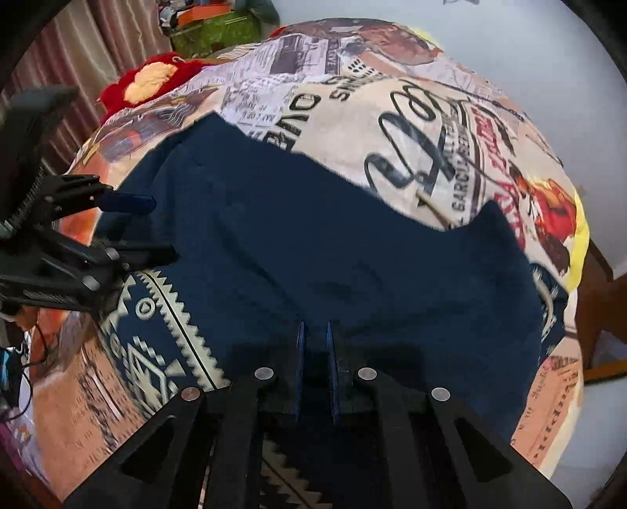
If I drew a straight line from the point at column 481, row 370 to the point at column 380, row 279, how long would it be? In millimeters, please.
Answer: About 76 millimeters, straight-line.
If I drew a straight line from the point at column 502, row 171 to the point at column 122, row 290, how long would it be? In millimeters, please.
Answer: About 340 millimeters, straight-line.
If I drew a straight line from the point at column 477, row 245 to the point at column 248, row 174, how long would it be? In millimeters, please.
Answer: About 167 millimeters, straight-line.
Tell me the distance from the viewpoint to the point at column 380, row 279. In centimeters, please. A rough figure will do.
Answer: Its depth is about 12 centimeters.
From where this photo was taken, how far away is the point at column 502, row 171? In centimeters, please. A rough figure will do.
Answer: The depth is 18 centimeters.
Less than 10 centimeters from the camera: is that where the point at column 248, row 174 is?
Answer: no
